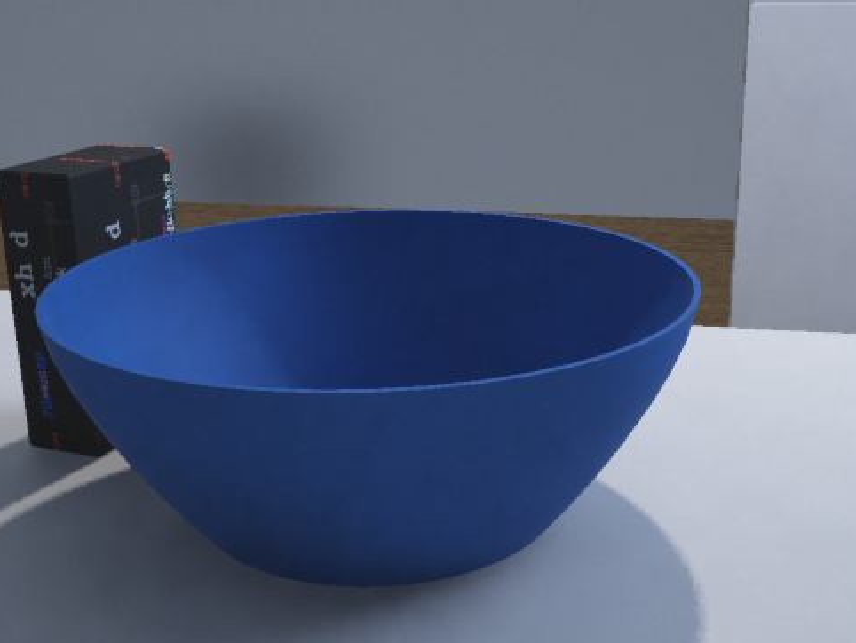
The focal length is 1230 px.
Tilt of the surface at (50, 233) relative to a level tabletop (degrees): 90
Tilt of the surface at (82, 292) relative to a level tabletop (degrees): 77
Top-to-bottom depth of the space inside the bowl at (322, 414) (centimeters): 5.5
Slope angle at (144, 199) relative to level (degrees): 90
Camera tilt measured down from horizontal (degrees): 17
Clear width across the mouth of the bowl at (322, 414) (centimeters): 15.1
